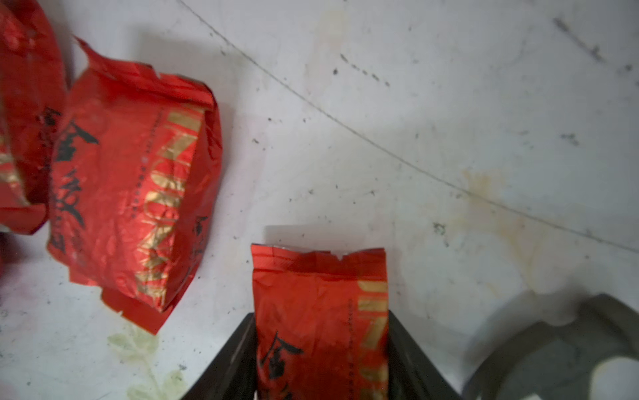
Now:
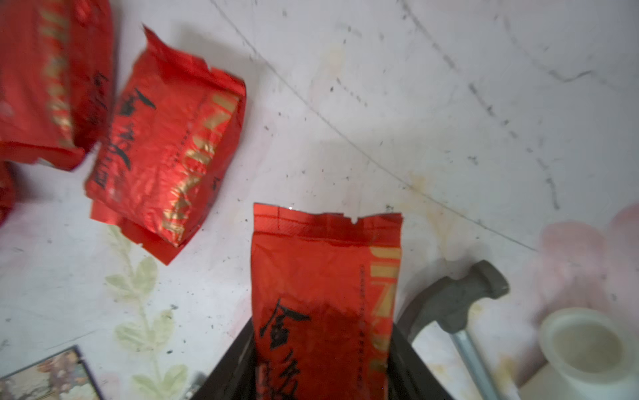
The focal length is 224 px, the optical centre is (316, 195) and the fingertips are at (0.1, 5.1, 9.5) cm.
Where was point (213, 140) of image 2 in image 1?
[180, 173]
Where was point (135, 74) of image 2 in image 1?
[72, 104]
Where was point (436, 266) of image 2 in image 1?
[520, 303]
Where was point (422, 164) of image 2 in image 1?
[484, 157]
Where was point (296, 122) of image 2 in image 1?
[293, 126]
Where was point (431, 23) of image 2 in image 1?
out of view
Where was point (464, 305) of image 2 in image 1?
[583, 373]
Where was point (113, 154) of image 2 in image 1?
[63, 212]
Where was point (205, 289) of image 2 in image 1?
[213, 346]
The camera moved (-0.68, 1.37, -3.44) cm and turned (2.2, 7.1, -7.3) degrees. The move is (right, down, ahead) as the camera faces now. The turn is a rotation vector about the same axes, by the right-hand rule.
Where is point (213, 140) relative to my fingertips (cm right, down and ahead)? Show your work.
In image 1: (180, 173)
Lens distortion: small
With the camera's turn undone = (180, 173) rotated by (-2.2, -7.1, 7.3) degrees = (143, 160)
Disparity in x = 143 − 213 = -70 px
Pixels from centre = 143 − 316 = -173 px
Depth = (focal length × move right − pixels from centre × move ahead) ÷ disparity = (224 × (-0.68) − (-173) × (-3.44)) ÷ (-70) = (-152.32 − 595.12) ÷ (-70) = -747.44 ÷ (-70) = 10.7 cm
Right of the camera = (x − centre x) × depth ÷ focal length = (213 − 316) × 10.7 ÷ 224 = -4.9 cm
Down from the camera = (y − centre y) × depth ÷ focal length = (140 − 195) × 10.7 ÷ 224 = -2.6 cm
Offset = (right, down, depth) − fingertips = (-4.9, -2.6, 10.7) − (0.1, 5.1, 9.5) = (-5.0, -7.7, 1.2) cm
Would closing now pinch that exact spot? no
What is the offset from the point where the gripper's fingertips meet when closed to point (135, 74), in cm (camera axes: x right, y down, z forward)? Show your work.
In image 1: (72, 104)
Lens distortion: small
With the camera's turn undone = (72, 104) rotated by (-2.2, -7.1, 7.3) degrees = (24, 64)
Disparity in x = 24 − 135 = -111 px
Pixels from centre = 24 − 316 = -292 px
Depth = (focal length × move right − pixels from centre × move ahead) ÷ disparity = (224 × (-0.68) − (-292) × (-3.44)) ÷ (-111) = (-152.32 − 1004.48) ÷ (-111) = -1156.8 ÷ (-111) = 10.4 cm
Right of the camera ≈ -8.4 cm
Down from the camera ≈ -5.2 cm
Offset = (right, down, depth) − fingertips = (-8.4, -5.2, 10.4) − (0.1, 5.1, 9.5) = (-8.5, -10.3, 0.9) cm
Would closing now pinch that exact spot? no
